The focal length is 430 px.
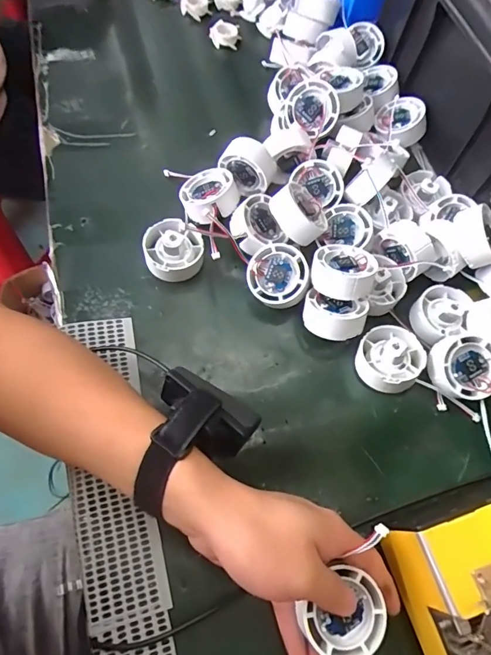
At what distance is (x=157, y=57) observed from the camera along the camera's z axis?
2.169 feet

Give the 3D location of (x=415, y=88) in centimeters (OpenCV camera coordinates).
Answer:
(19.5, -27.4, 48.8)

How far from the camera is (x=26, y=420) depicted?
27.9cm

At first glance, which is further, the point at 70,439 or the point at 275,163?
the point at 275,163

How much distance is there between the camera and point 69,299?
0.377 meters

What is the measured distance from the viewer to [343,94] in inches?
17.51

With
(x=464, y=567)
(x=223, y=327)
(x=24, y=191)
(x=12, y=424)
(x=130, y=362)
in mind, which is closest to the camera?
(x=464, y=567)

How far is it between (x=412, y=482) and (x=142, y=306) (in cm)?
27.3

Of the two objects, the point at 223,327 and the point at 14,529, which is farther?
the point at 14,529

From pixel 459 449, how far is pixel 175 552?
24.1 cm

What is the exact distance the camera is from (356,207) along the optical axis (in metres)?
0.406

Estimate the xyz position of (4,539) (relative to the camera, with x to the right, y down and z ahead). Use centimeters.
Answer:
(-24.7, 21.8, 43.8)

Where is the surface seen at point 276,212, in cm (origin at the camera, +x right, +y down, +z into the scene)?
(2.8, -10.4, 38.5)

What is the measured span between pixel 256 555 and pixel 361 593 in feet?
0.296

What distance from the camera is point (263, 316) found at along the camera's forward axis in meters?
0.397

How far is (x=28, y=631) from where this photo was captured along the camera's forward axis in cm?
39.1

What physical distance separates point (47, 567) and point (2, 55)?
0.800m

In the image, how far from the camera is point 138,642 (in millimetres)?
275

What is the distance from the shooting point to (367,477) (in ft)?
1.109

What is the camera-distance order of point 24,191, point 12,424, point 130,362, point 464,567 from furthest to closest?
1. point 24,191
2. point 130,362
3. point 12,424
4. point 464,567

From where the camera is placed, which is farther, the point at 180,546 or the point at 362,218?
the point at 362,218

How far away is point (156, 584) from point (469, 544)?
20.4 cm

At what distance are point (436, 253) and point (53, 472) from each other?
3.184 ft
